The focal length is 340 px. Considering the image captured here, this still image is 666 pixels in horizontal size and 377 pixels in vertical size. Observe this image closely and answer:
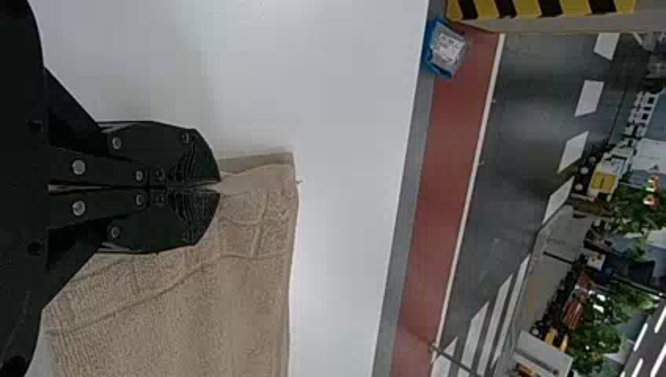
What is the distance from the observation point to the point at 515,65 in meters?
2.86

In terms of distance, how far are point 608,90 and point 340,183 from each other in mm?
9252

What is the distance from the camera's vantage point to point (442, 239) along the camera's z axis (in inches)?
108.16

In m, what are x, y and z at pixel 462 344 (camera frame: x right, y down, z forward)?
(1.620, 1.977, 4.230)

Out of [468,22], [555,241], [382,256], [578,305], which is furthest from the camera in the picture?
[578,305]

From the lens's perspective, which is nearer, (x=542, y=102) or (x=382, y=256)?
(x=382, y=256)

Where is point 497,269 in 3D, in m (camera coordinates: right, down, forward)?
(2.171, 1.091, 4.480)

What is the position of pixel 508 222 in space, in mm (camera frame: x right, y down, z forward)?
(2163, 436, 4186)

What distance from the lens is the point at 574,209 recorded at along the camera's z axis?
288.39 inches

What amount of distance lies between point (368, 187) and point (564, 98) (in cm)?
536.5

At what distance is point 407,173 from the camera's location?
2.04 m

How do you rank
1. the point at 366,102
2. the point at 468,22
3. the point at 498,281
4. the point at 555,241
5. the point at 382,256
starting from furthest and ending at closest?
the point at 555,241, the point at 498,281, the point at 468,22, the point at 382,256, the point at 366,102

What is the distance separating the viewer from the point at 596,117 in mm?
6928

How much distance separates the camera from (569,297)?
33.529ft

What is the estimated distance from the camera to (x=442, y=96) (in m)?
2.08

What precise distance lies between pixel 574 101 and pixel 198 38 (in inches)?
245.81

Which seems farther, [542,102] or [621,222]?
[621,222]

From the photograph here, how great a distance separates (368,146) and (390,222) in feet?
0.37

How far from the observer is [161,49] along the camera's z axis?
19.1 centimetres

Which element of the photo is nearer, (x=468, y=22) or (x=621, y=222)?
(x=468, y=22)

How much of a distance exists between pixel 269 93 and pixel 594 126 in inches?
354.40

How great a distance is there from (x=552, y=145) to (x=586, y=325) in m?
7.38

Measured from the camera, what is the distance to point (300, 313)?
347 millimetres
